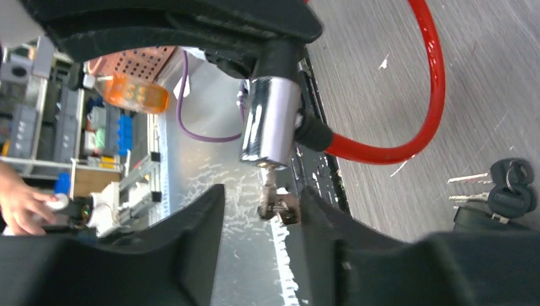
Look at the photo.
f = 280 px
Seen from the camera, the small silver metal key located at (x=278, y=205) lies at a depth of 121 millimeters.
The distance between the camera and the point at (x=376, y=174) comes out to 337 millimeters.
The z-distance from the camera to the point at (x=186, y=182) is 653 millimeters.
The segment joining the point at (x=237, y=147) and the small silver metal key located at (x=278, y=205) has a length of 417 millimeters.
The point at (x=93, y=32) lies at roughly 120 millimeters from the camera.
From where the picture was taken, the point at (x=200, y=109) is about 655 millimeters away.
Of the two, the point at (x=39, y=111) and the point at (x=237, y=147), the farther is the point at (x=39, y=111).
